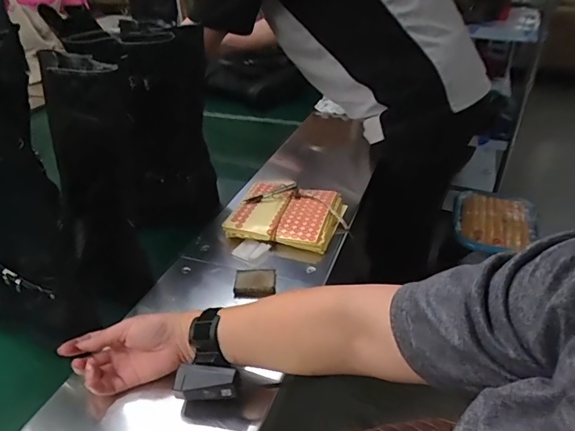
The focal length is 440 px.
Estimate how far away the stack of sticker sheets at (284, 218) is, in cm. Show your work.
Edges: (236, 208), (347, 228)
Physical size ≈ 20.6 cm
Size in the image = √((347 - 236)² + (228 - 208)²) = 113 px
Depth = focal length · physical size / size in the image = 440 · 20.6 / 113 = 80.2 cm
